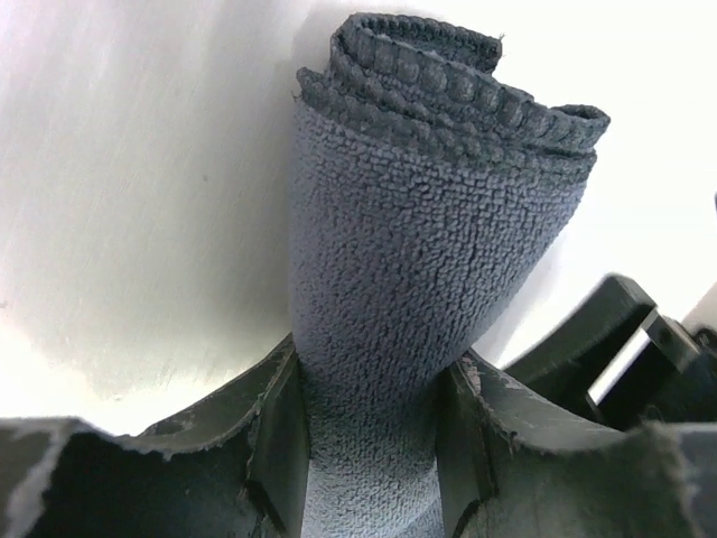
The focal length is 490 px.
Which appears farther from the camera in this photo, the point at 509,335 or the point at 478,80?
the point at 509,335

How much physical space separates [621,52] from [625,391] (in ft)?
0.44

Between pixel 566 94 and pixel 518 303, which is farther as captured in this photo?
pixel 518 303

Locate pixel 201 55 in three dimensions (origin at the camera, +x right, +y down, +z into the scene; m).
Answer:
(-0.032, -0.043, 0.099)

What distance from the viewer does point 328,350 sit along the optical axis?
0.10 meters

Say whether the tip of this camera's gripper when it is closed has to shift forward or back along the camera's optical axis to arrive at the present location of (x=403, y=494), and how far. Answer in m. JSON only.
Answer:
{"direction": "back", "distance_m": 0.027}

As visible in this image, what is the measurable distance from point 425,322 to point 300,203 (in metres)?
0.04

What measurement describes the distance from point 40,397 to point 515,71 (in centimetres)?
16.0

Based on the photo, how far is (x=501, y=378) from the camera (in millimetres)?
96

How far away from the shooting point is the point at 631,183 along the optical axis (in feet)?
0.79

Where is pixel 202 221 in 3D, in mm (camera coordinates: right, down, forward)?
(-37, -11, 116)

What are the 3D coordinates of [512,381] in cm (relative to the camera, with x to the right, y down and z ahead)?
(3.0, 2.2, 9.4)

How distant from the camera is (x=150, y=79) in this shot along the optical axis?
0.10 meters

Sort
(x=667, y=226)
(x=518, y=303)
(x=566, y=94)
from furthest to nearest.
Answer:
(x=667, y=226), (x=518, y=303), (x=566, y=94)

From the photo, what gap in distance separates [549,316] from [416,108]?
7.89 inches

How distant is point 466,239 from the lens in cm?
8.9

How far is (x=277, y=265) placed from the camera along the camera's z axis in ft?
0.44

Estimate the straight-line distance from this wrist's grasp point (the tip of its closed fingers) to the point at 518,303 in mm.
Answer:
105

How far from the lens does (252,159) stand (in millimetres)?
116

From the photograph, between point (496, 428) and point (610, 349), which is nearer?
point (496, 428)

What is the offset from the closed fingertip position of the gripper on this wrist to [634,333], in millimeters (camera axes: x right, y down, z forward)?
(101, 5, 30)

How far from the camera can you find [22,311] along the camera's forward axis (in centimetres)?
10.2

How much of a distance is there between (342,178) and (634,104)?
0.594 ft

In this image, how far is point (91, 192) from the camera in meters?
0.10

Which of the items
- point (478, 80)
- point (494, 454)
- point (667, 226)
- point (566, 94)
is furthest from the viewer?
point (667, 226)

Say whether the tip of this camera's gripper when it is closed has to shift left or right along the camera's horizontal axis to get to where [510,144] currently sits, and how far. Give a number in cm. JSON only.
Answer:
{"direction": "right", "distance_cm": 2.3}

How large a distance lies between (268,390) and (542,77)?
0.461 ft
